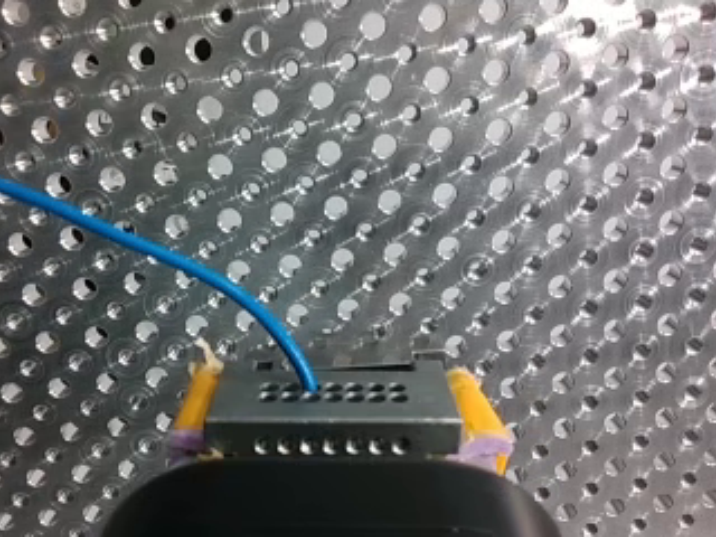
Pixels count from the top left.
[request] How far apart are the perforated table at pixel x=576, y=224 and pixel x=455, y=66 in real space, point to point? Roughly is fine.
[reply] About 3in.
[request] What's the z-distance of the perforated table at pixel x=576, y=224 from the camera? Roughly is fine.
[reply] About 10in.
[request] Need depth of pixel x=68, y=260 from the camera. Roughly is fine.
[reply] About 10in.
